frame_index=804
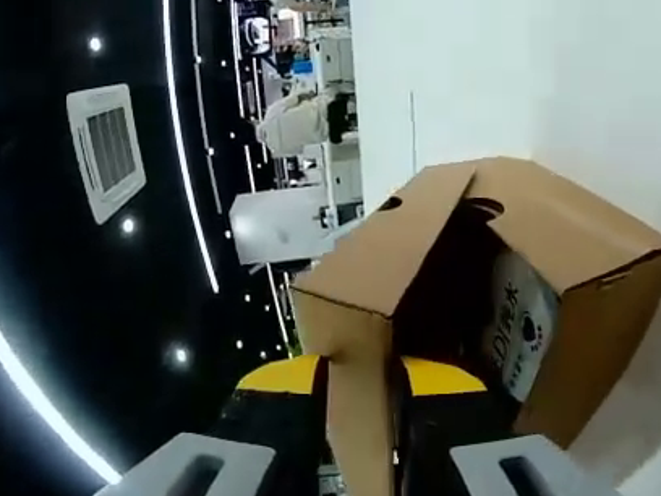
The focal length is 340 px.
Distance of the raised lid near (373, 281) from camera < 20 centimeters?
yes
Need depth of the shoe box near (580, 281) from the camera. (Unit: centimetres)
around 9.8 centimeters
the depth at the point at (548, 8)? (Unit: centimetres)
around 15.3 centimeters
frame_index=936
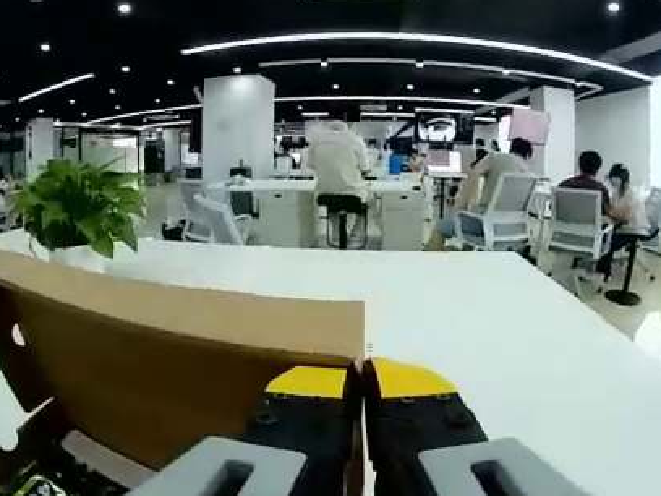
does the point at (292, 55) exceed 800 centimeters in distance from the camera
no
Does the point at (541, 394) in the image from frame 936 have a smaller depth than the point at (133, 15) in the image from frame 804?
yes
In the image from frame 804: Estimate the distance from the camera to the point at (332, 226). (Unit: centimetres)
around 379.0 centimeters
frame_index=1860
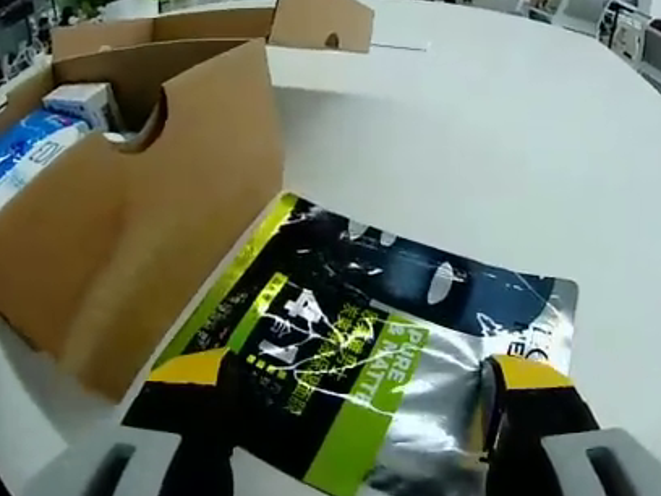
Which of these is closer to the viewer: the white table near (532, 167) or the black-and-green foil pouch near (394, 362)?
the black-and-green foil pouch
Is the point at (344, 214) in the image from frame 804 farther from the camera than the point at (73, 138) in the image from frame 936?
no
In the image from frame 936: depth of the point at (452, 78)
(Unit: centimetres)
around 505.5 centimeters
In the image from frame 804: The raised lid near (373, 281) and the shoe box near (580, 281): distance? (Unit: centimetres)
around 7.6 centimeters
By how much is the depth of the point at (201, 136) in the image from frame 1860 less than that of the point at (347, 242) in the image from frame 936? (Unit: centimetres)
300.3 centimeters
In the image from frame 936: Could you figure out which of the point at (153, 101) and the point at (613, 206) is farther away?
the point at (153, 101)
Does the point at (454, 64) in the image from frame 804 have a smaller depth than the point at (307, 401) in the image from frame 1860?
no
